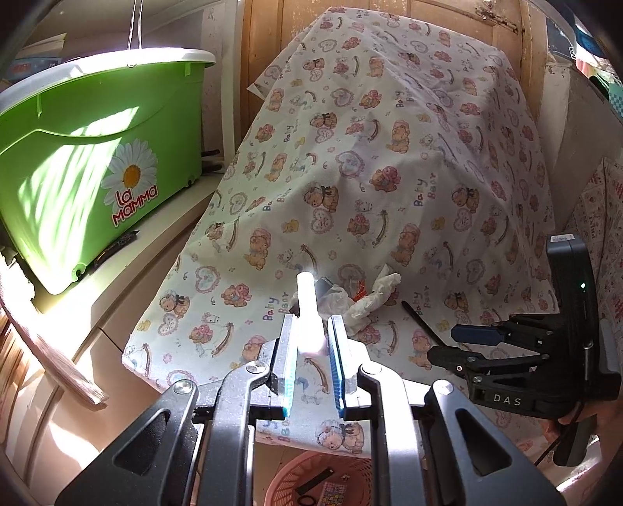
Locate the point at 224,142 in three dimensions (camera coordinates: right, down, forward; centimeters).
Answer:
(-18.1, -25.0, 44.4)

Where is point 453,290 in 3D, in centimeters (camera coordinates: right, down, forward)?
(18.4, 3.9, 26.5)

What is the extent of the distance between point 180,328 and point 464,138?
0.415 meters

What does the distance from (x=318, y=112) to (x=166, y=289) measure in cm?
30.1

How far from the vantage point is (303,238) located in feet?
0.879

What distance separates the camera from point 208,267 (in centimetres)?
27.1

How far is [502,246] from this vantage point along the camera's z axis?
0.779 feet

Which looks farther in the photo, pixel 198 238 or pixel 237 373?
pixel 198 238

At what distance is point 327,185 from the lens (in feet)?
0.799

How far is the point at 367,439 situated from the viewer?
0.485 feet

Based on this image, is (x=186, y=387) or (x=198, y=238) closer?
(x=186, y=387)

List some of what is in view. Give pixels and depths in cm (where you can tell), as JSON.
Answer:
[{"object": "pink basket", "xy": [322, 483]}, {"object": "teddy-bear cloth", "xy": [350, 175], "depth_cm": 24.0}, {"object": "wooden door", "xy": [428, 15]}, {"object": "red scrap", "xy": [359, 290], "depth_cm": 26.9}]

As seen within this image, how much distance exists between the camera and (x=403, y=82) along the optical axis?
0.239 meters

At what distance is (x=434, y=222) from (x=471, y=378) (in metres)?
0.172

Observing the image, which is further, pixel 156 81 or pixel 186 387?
pixel 156 81

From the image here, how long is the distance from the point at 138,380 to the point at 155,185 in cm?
33.0

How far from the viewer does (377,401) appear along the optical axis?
6.3 centimetres

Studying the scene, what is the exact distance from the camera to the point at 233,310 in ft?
0.797
